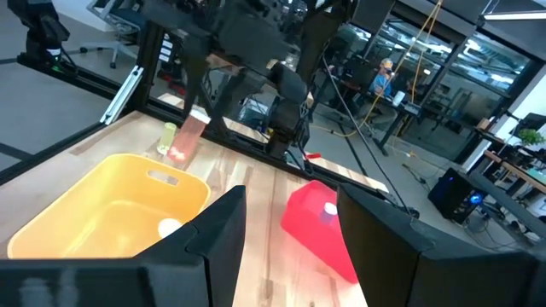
Between pixel 68,93 and pixel 131,203, the one that lies farther from the camera is pixel 68,93.
The range from the camera to pixel 390,153 is 4509 mm.
In this image, the depth of pixel 407,279 is roughly 67 mm.
The depth of pixel 273,285 is 398 mm.
Between pixel 210,291 and pixel 98,56, the one closer to the camera is pixel 210,291.
